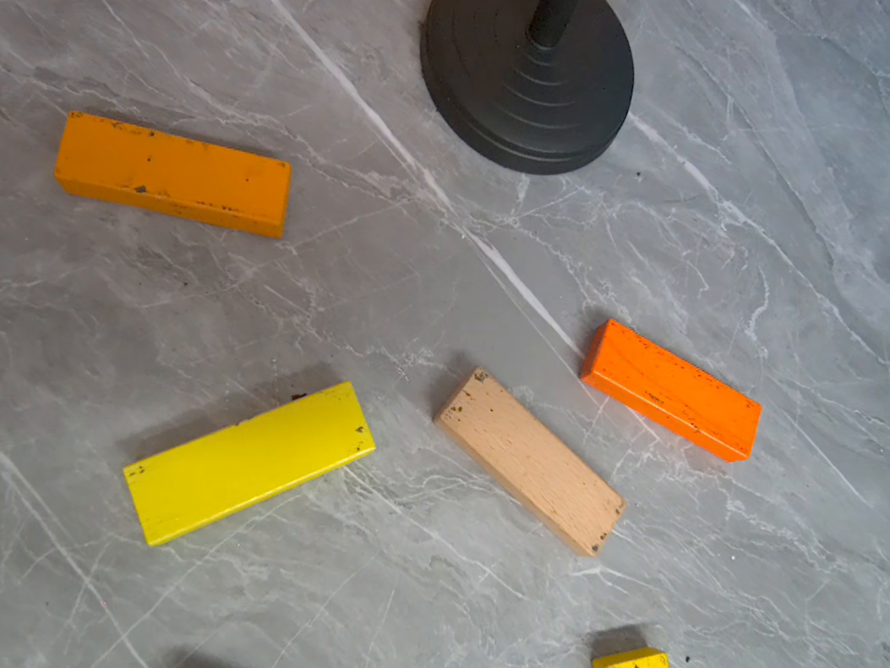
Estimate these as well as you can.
The span of the orange block @ <635, 369> from edge to edge is 3.2 cm.
To grasp the yellow bar @ <274, 451>, the gripper must open about 2.9 cm.
The physical length of the orange block @ <635, 369> comes to roughly 9.2 cm.
Between the orange block @ <635, 369> and the yellow bar @ <274, 451>, the nearer to the camera turns out to be the yellow bar.
